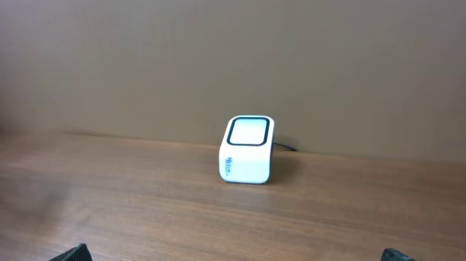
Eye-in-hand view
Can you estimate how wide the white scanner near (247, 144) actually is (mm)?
It measures about 90 mm.
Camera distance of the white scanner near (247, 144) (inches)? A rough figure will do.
Estimated at 21 in.
